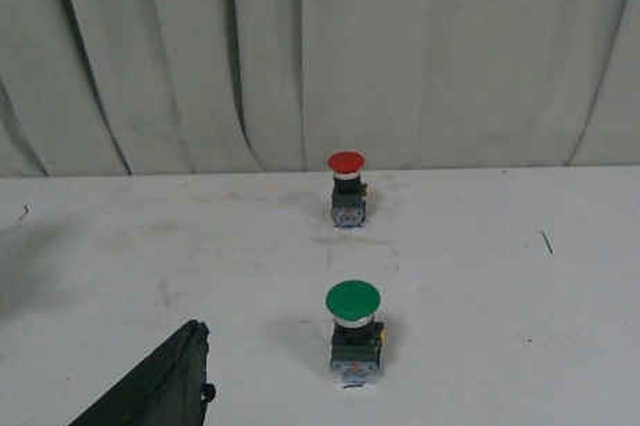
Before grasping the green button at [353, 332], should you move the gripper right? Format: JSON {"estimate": false}
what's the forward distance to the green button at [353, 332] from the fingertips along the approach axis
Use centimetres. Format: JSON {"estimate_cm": 21.3}
